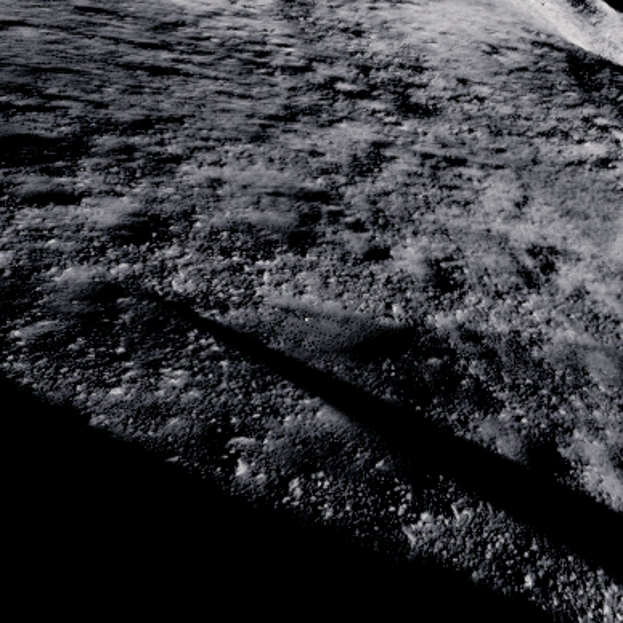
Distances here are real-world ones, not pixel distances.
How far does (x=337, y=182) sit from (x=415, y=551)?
7930mm

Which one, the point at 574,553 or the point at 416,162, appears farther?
the point at 416,162

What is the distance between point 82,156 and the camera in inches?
298

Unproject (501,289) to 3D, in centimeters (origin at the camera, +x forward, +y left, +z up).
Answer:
(785, -299, 33)

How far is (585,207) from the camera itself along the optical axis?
45.0 feet

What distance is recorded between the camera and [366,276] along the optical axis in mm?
6806

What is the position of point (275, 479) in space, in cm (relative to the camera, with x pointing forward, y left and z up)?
(315, 22, -105)

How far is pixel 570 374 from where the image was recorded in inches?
233

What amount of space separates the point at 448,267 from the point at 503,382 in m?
3.07

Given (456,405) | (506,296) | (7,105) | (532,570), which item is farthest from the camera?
(7,105)

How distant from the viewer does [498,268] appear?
8.57 meters

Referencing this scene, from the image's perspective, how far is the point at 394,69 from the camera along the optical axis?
66.9ft

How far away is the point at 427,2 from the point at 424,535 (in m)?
35.4

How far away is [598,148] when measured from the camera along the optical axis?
64.0 ft

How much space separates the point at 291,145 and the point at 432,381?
7299 mm

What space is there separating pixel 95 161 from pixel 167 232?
2.09 metres

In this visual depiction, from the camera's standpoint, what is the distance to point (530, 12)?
4860 centimetres

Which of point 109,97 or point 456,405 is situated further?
point 109,97

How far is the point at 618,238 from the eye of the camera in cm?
1238

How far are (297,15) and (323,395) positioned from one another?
22555 millimetres

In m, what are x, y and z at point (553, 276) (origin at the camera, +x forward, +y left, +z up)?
(9.06, -4.41, 0.62)

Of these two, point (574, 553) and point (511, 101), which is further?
point (511, 101)

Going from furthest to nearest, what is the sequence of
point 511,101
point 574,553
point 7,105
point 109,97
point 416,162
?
point 511,101, point 416,162, point 109,97, point 7,105, point 574,553
